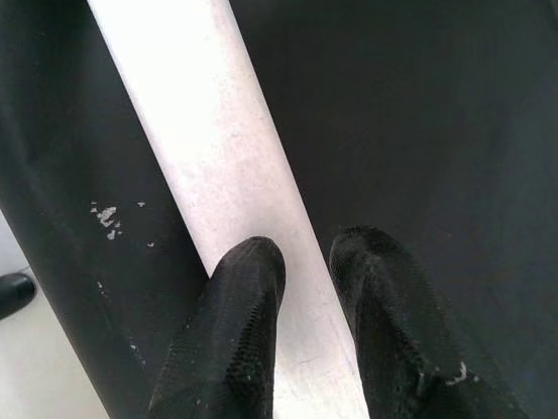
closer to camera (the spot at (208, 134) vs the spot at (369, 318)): spot at (369, 318)
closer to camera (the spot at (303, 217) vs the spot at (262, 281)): spot at (262, 281)
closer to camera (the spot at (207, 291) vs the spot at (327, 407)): spot at (207, 291)
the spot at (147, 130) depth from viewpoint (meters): 0.107
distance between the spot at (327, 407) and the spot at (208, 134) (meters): 0.081
